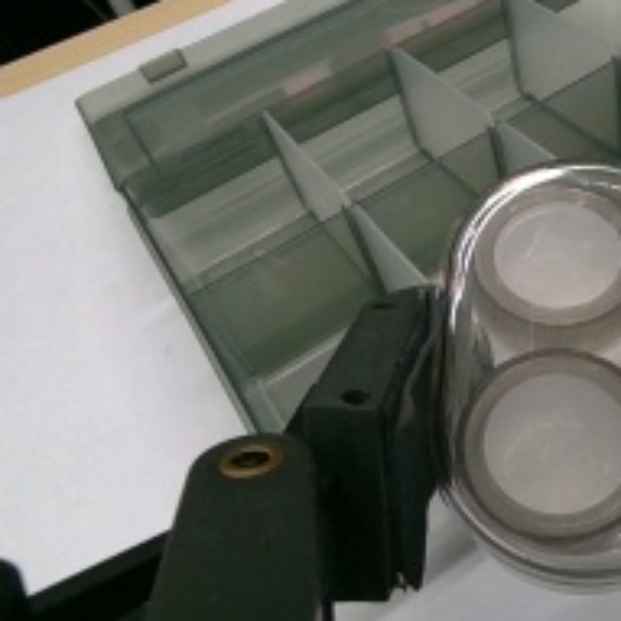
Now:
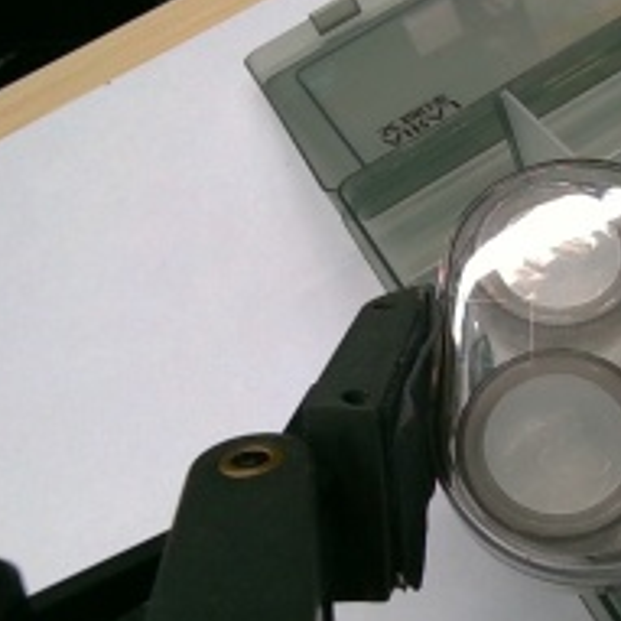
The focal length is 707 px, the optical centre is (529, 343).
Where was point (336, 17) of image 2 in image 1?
[164, 69]
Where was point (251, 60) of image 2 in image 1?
[82, 102]
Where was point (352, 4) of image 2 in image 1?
[179, 59]
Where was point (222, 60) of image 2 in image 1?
[56, 103]
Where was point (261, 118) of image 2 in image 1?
[88, 151]
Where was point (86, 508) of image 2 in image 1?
out of view
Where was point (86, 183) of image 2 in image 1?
out of view
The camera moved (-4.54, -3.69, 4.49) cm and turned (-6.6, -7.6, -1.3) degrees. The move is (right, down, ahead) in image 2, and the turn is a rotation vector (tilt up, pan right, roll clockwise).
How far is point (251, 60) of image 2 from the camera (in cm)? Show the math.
Match in image 1: (82, 102)
Lens distortion: too large to triangulate
Depth by eye ≈ 27.1 cm
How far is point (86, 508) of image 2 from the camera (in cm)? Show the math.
Match in image 1: out of view, so can't triangulate
Depth by eye ≈ 18.8 cm
